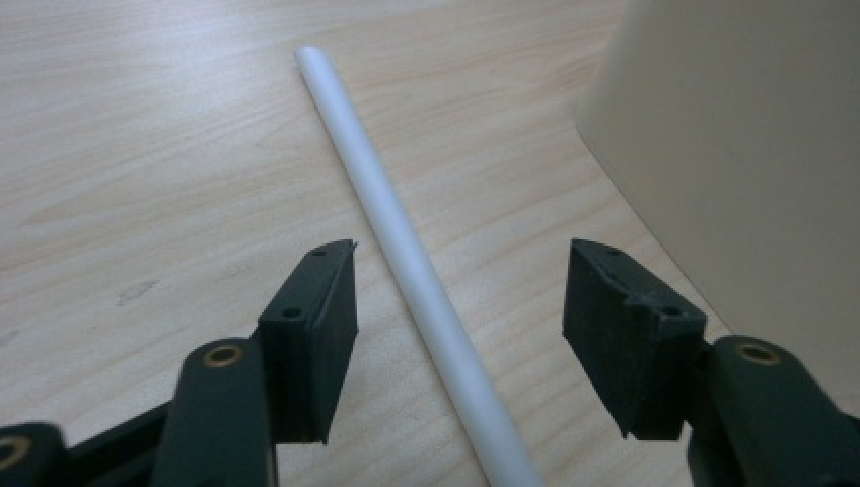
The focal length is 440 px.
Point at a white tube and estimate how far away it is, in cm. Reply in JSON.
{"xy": [504, 455], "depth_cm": 11.3}
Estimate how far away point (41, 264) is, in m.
0.130
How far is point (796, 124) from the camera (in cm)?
10.7
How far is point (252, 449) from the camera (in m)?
0.050
